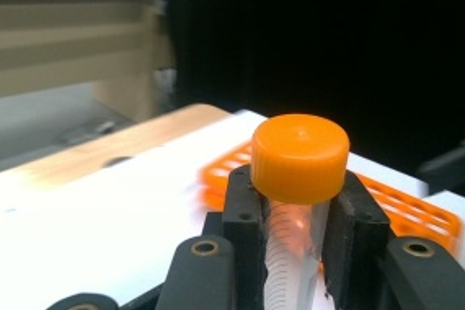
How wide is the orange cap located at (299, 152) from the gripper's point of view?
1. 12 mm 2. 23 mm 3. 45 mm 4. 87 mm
2. 23 mm
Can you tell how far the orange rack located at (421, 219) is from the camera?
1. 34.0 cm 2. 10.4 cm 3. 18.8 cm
1. 34.0 cm
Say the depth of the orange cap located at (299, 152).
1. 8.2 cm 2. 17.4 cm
1. 8.2 cm
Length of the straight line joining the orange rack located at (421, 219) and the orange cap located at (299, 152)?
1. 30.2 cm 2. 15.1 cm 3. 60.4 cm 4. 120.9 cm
1. 30.2 cm
